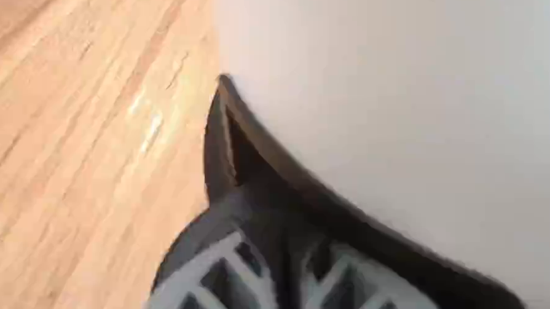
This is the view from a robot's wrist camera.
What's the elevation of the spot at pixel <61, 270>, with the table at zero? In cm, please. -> 0.0
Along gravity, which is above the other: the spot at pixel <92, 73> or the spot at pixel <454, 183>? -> spot at pixel <454, 183>
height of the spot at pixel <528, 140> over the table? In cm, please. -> 7.0
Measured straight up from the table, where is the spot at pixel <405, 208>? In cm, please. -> 5.3
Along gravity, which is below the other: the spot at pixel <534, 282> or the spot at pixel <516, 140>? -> spot at pixel <534, 282>
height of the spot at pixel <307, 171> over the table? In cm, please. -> 5.2
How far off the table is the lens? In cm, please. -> 12.4
